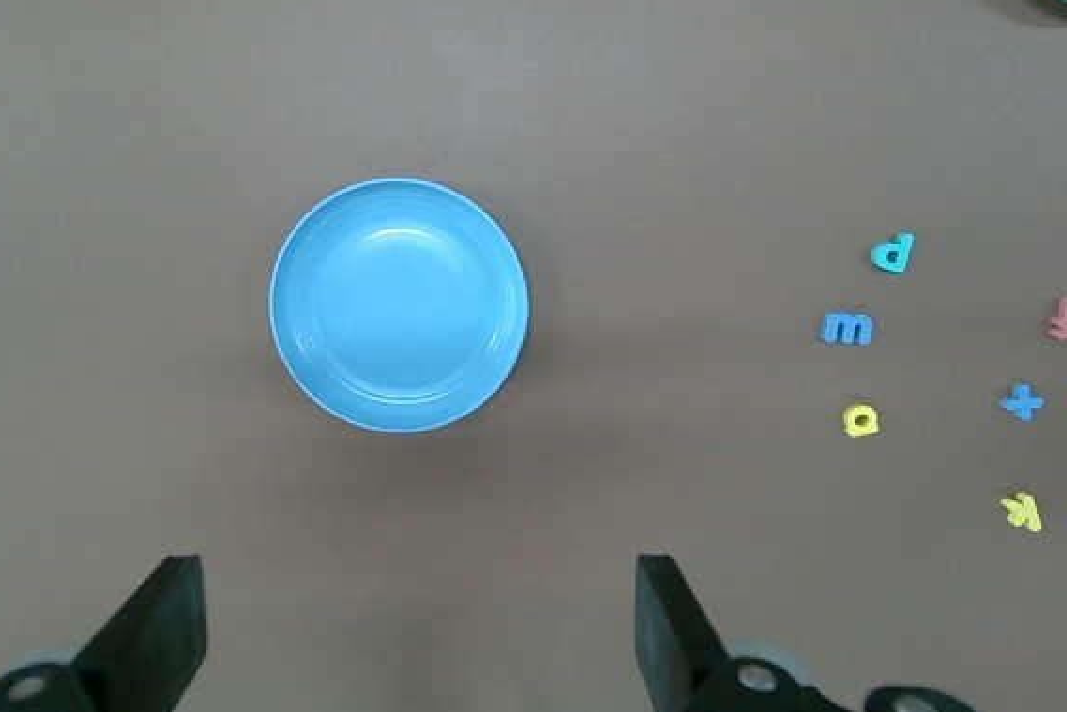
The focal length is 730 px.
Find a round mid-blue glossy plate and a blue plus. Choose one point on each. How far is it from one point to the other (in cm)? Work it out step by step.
Round mid-blue glossy plate: pixel (397, 288), depth ≈ 57.8 cm
Blue plus: pixel (1022, 401), depth ≈ 58.6 cm
Offset in the image plane ≈ 51.2 cm
Depth offset = 58.6 − 57.8 = 0.8 cm
Distance = √(offset in the image plane² + depth offset²) = √(51.2² + 0.8²) = 51.2 cm
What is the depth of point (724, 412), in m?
0.59
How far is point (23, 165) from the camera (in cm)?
57.2
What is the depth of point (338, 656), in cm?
63.1
